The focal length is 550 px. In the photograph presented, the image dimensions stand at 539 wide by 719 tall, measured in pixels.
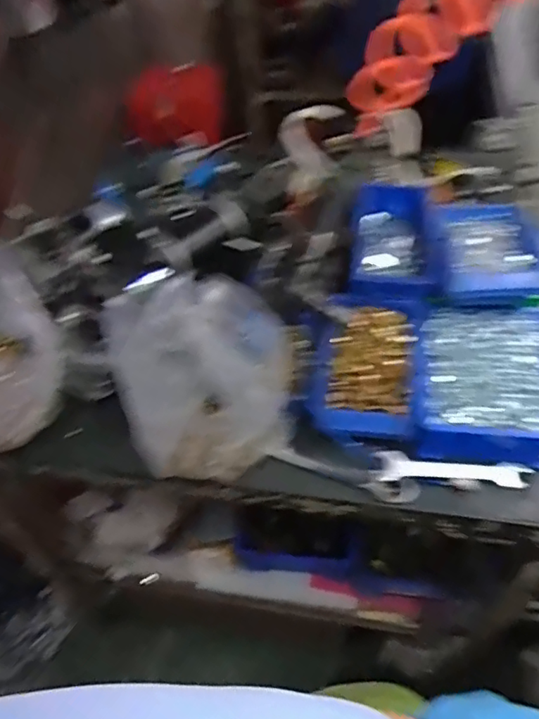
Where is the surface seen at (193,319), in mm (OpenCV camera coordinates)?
(-86, -43, 616)

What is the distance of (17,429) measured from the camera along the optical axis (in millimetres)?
630

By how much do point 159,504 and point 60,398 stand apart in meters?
0.310

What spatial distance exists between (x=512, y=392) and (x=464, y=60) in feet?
3.773

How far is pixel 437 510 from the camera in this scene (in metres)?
0.586

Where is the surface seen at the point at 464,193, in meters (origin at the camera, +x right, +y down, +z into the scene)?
(0.309, -0.261, 0.912)

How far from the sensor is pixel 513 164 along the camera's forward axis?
1.029 m

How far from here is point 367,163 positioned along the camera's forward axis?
2.725ft

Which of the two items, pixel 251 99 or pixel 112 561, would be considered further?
pixel 251 99

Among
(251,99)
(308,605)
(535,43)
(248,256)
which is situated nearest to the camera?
(248,256)

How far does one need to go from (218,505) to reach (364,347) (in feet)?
1.397

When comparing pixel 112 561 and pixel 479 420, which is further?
pixel 112 561

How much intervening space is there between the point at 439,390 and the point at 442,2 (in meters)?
0.417

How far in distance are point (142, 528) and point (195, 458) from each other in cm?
36.2

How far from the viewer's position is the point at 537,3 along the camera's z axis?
130.7 centimetres

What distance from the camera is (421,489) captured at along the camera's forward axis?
0.596 m

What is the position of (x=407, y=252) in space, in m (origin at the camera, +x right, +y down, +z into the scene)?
(0.179, -0.137, 0.740)

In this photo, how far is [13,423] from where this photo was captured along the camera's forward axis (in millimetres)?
617

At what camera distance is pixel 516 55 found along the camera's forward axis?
1.358 meters

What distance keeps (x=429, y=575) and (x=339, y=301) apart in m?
0.511

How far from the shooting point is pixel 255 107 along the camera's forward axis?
2.165 meters

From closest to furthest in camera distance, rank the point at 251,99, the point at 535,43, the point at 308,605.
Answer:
the point at 308,605
the point at 535,43
the point at 251,99

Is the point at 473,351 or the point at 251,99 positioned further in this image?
the point at 251,99
